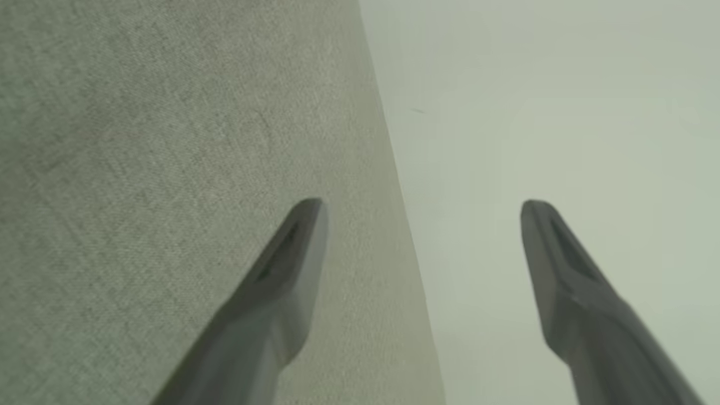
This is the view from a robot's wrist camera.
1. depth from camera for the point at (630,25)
approx. 21.5 inches
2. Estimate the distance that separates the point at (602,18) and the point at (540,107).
approx. 5.1 inches
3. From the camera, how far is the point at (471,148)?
approx. 27.0 inches
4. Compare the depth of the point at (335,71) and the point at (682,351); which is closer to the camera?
the point at (335,71)
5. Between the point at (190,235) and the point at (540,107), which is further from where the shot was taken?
the point at (540,107)
